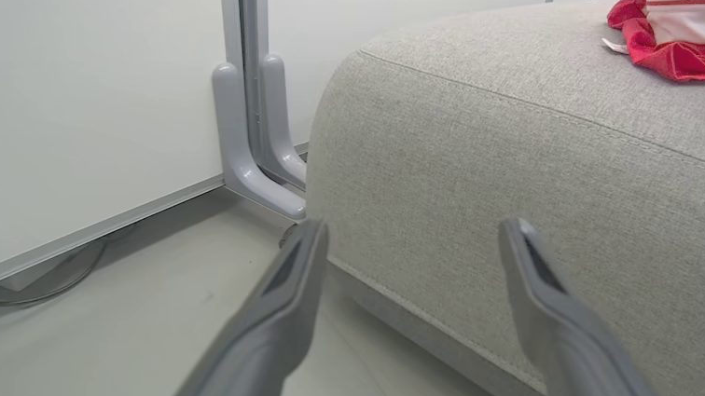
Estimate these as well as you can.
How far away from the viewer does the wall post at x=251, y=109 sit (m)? Roughly 0.737 meters from the viewpoint.
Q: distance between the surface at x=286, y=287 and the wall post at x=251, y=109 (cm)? Just about 68.4 centimeters.
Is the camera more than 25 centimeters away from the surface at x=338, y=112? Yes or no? yes
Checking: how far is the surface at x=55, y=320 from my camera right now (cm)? 58.2 centimeters from the camera.
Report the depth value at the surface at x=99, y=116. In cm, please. Approximately 56.3 centimeters.
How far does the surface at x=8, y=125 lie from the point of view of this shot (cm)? The surface at x=8, y=125 sits about 50.0 centimeters away.
